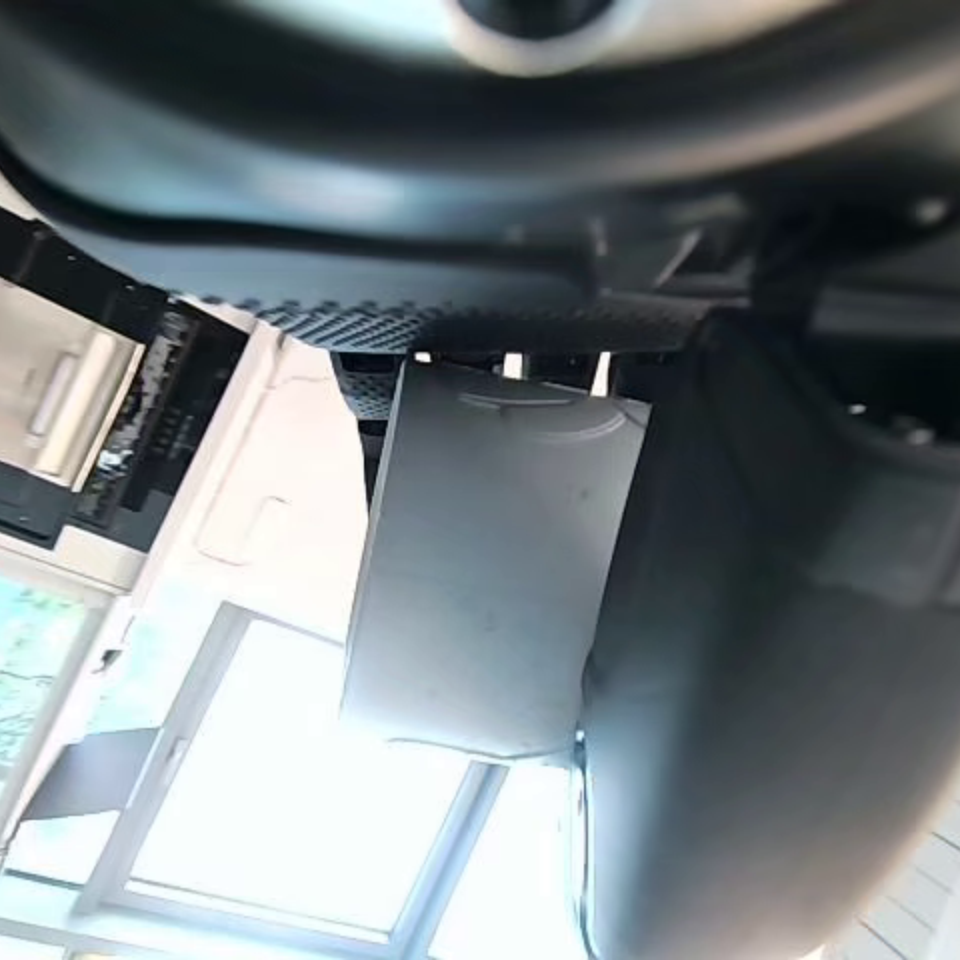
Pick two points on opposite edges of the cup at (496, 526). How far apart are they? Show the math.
Physical size ≈ 6.0 cm
Opposite edges: (453, 749), (525, 382)
Size in the image = √((525 − 453)² + (749 − 382)²) = 374 px
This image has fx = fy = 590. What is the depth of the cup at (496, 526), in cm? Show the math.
Distance = focal length × physical size ÷ size in the image = 590 × 6.0 ÷ 374 = 9.5 cm
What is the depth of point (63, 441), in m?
1.028
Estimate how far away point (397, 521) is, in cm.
9.1
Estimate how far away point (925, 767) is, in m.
0.051
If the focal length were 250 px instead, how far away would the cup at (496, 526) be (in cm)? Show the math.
Distance = focal length × physical size ÷ size in the image = 250 × 6.0 ÷ 374 = 4.0 cm
